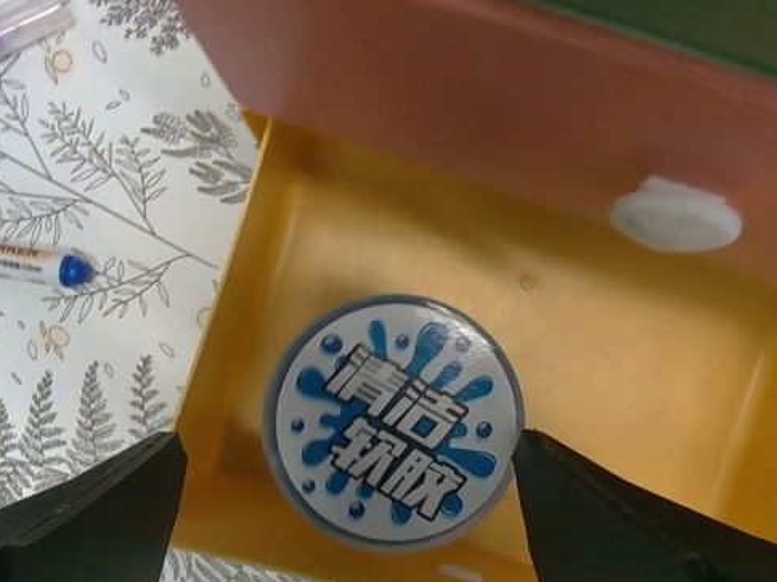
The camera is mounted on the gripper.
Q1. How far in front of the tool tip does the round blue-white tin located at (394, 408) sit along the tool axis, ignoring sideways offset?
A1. about 0.3 inches

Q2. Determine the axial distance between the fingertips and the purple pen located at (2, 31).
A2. about 6.0 inches

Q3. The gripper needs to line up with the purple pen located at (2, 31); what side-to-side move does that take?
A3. 4.9 inches to the left

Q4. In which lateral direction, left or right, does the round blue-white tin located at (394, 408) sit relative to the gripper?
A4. right

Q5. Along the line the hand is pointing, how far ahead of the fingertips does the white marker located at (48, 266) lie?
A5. about 3.3 inches

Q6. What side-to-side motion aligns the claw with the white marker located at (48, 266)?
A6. 4.1 inches to the left

